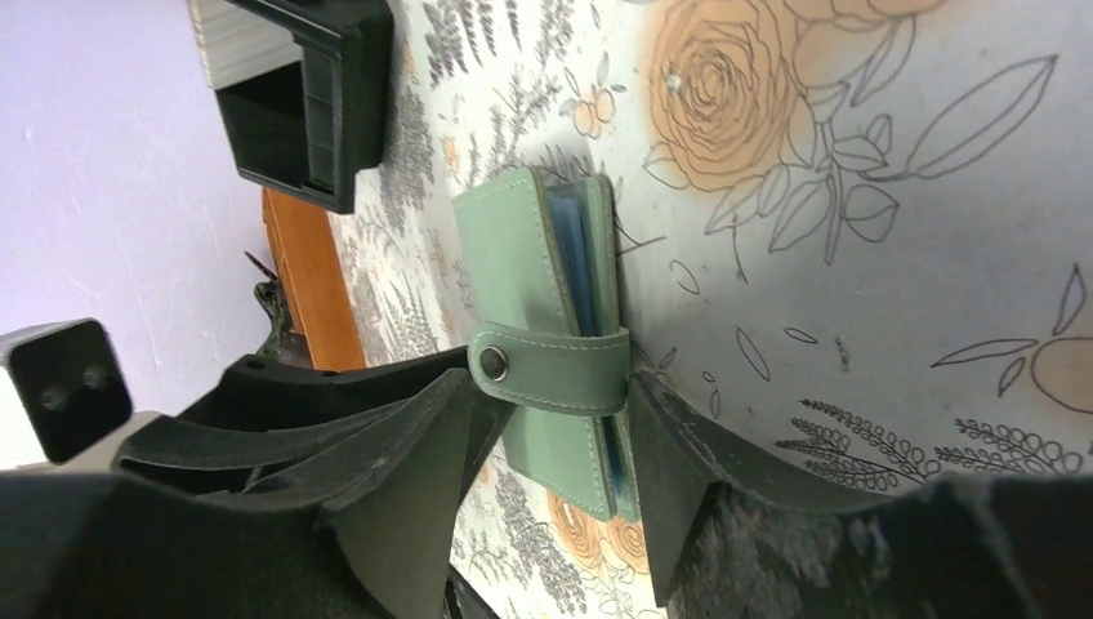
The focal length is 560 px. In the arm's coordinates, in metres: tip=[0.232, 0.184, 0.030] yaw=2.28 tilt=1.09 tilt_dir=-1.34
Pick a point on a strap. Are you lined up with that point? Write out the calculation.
Strap: pixel (554, 368)
Going straight down, the gripper lands at: (548, 384)
Offset right in the image ≈ 0.002 m
Offset up in the image ≈ 0.005 m
Image right, in the arm's axes = (cos(yaw), sin(yaw)) = (cos(2.28), sin(2.28)) = (-0.651, 0.759)
Image up, in the arm's axes = (-sin(yaw), cos(yaw)) = (-0.759, -0.651)
Move = offset right * image right + offset up * image up = 0.002 * (-0.651, 0.759) + 0.005 * (-0.759, -0.651) = (-0.005, -0.002) m
Goal = tip + move = (0.232, 0.184) + (-0.005, -0.002) = (0.227, 0.182) m
Distance to move = sqrt((-0.005)^2 + (-0.002)^2) = 0.005 m
Lined up (within 0.02 m)? 0.005 < 0.02, so yes
